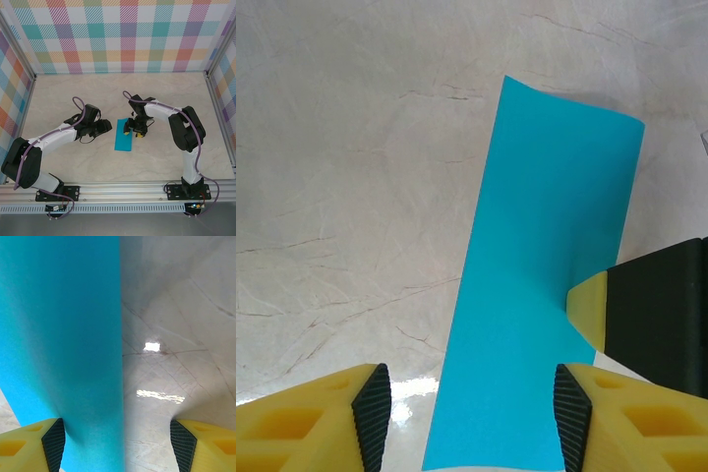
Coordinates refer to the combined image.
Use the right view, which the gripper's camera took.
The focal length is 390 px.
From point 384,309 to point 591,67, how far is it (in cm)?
16.7

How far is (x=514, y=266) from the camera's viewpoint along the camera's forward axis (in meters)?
0.197

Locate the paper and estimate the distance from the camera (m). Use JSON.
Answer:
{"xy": [542, 255], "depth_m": 0.206}

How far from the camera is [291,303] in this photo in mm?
140

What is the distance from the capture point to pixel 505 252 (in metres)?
0.193

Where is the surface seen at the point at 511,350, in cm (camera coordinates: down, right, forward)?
(6.0, 2.1, 20.3)

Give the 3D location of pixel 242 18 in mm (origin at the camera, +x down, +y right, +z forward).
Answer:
(-70, -73, 121)

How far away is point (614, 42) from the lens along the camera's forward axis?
218 mm

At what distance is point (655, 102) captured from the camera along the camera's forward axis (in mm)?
247

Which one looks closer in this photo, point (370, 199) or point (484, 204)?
point (370, 199)

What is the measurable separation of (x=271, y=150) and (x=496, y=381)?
0.489 ft

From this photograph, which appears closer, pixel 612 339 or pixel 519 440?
pixel 612 339

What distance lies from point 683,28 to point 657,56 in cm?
3.5

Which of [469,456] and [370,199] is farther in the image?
[469,456]

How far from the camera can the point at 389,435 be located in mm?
170

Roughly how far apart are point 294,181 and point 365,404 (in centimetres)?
9.1

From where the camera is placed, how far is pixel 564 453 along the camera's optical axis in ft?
0.282

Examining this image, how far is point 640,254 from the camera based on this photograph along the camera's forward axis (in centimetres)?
25.7
